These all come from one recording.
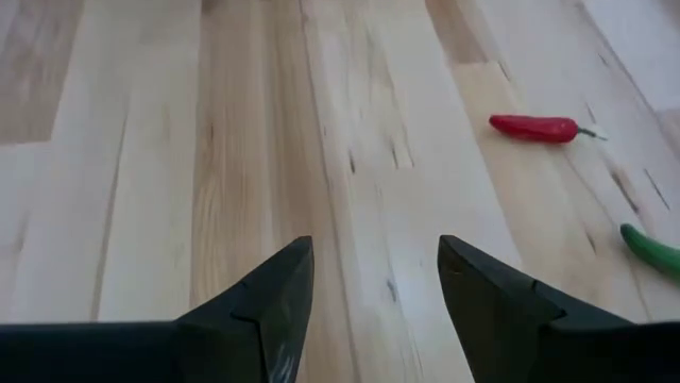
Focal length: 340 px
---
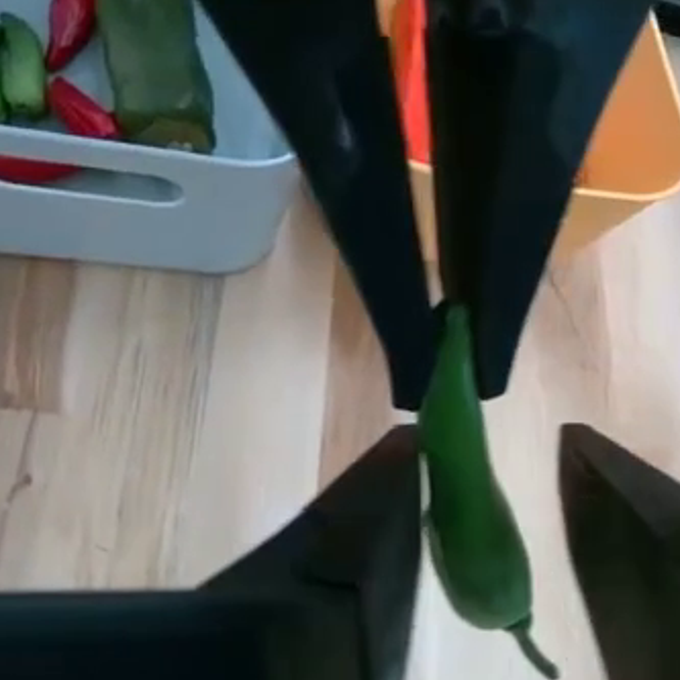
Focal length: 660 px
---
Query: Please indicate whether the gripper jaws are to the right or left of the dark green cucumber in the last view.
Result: Right
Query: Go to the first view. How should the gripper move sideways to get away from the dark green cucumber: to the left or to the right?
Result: Left
